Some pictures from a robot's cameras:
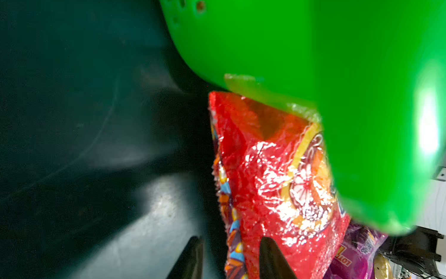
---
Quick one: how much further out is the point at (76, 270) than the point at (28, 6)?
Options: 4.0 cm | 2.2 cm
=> 2.2 cm
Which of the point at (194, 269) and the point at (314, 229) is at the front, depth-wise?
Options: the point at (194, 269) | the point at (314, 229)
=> the point at (194, 269)
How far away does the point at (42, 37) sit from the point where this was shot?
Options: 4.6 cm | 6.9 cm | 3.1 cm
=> 6.9 cm
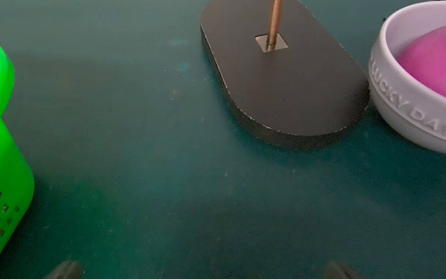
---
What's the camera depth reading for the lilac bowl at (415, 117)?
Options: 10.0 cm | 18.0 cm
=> 18.0 cm
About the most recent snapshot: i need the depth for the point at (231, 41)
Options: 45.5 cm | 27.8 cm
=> 27.8 cm
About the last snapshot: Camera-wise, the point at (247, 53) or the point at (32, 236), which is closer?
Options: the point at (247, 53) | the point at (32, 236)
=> the point at (32, 236)
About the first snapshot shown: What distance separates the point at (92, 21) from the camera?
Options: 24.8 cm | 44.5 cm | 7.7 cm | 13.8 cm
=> 7.7 cm
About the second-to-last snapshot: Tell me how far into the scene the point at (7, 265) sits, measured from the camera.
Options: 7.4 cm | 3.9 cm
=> 7.4 cm
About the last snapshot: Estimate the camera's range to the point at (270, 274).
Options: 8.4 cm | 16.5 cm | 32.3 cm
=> 16.5 cm
